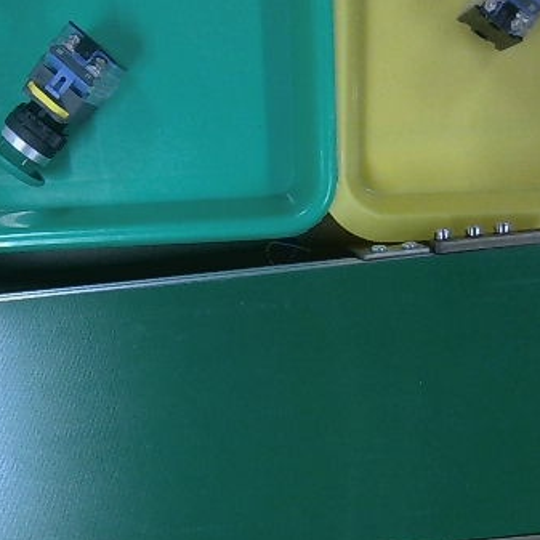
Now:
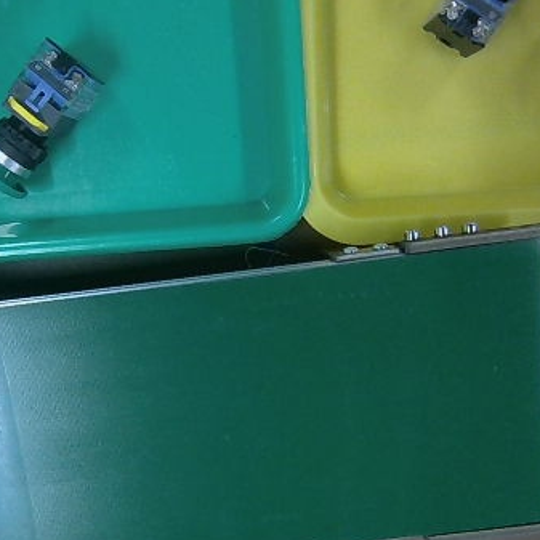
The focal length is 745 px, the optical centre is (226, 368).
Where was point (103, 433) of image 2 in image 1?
[120, 431]
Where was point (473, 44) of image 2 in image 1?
[510, 37]
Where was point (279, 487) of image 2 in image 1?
[299, 490]
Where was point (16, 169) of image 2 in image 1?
[34, 156]
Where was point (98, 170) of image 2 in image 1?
[118, 159]
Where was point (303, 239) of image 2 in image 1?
[328, 235]
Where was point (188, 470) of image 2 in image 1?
[206, 471]
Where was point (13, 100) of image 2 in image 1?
[33, 84]
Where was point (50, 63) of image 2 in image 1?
[72, 47]
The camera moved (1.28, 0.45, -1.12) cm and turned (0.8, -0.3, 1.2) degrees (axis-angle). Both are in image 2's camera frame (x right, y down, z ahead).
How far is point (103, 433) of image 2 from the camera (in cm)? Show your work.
In image 1: (120, 431)
Lens distortion: small
With the camera's turn undone = (120, 431) rotated by (-0.8, 0.3, -1.2) degrees = (125, 444)
Disparity in x = 125 − 103 = 22 px
Pixels from centre = 125 − 226 = -101 px
Depth = (focal length × move right − pixels from centre × move ahead) ÷ disparity = (745 × 1.28 − (-101) × (-1.12)) ÷ 22 = (953.6 − 113.12) ÷ 22 = 840.48 ÷ 22 = 38.2 cm
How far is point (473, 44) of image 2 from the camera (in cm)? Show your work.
In image 1: (510, 37)
Lens distortion: small
With the camera's turn undone = (510, 37) rotated by (-0.8, 0.3, -1.2) degrees = (506, 43)
Disparity in x = 506 − 473 = 33 px
Pixels from centre = 506 − 226 = 280 px
Depth = (focal length × move right − pixels from centre × move ahead) ÷ disparity = (745 × 1.28 − 280 × (-1.12)) ÷ 33 = (953.6 − (-313.6)) ÷ 33 = 1267.2 ÷ 33 = 38.4 cm
